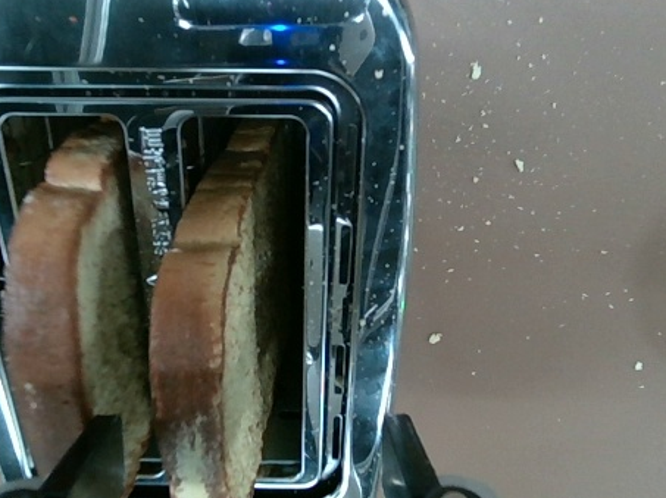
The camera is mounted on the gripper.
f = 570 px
(1) To crop this photo so the bread slice located at (72, 298) is cut out but the toaster located at (177, 15) stays in, which side should be trimmed: right or left?
Solution: Left
(2) Turned upside down, would this picture show the bread slice located at (72, 298) on the gripper's left?
Solution: No
(3) If a spotlight crossed the photo starting at the right edge, would it light the toaster located at (177, 15) after or before lighting the centre?
Solution: After
(4) If the photo were read like a map with north at the top, which of the bread slice located at (72, 298) or the toaster located at (177, 15) would be further south?
Solution: The bread slice
